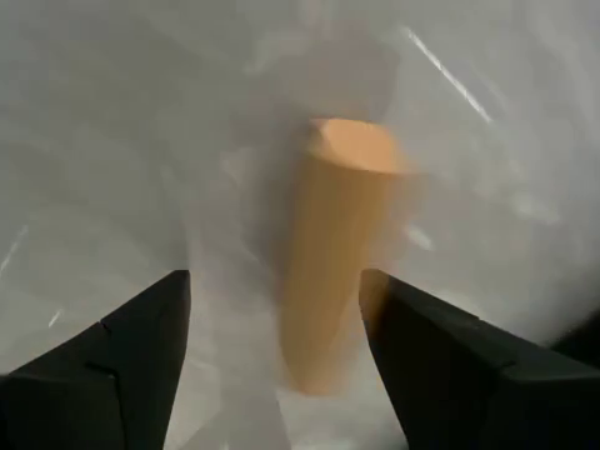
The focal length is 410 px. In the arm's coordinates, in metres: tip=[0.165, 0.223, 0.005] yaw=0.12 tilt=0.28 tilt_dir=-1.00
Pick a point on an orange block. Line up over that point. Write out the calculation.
Orange block: pixel (340, 255)
Spot straight below the gripper: (277, 255)
Gap right in the image ≈ 0.015 m
Gap up in the image ≈ 0.007 m
Image right, in the arm's axes = (cos(yaw), sin(yaw)) = (cos(0.12), sin(0.12)) = (0.993, 0.120)
Image up, in the arm's axes = (-sin(yaw), cos(yaw)) = (-0.120, 0.993)
Move = gap right × image right + gap up × image up = 0.015 × (0.993, 0.120) + 0.007 × (-0.120, 0.993) = (0.014, 0.009) m
Goal = tip + move = (0.165, 0.223) + (0.014, 0.009) = (0.179, 0.232) m
Distance to move = √(0.014² + 0.009²) = 0.017 m
Lined up before moving (within 0.02 m)? 0.017 < 0.02, so yes
